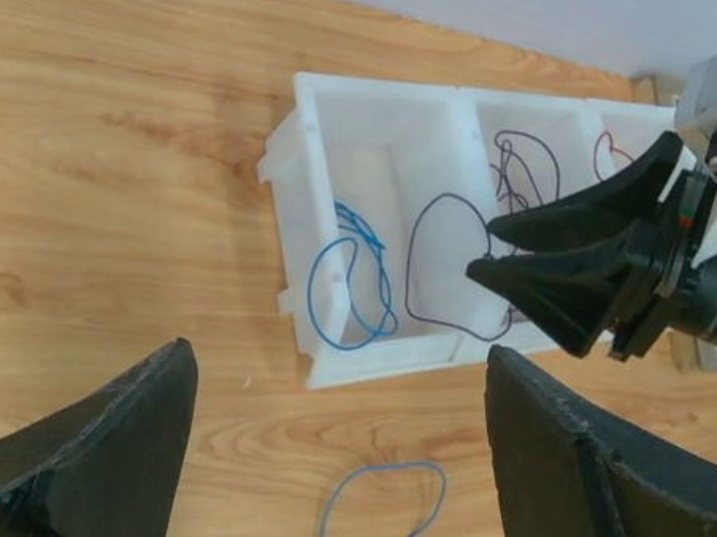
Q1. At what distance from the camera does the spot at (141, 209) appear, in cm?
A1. 41.6 centimeters.

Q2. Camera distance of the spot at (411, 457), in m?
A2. 0.464 meters.

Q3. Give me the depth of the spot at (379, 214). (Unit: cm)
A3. 49.7 centimeters.

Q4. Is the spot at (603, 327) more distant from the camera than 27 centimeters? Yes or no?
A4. Yes.

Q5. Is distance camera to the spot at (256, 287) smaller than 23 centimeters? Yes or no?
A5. No.

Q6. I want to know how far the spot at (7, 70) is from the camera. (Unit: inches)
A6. 15.6 inches.

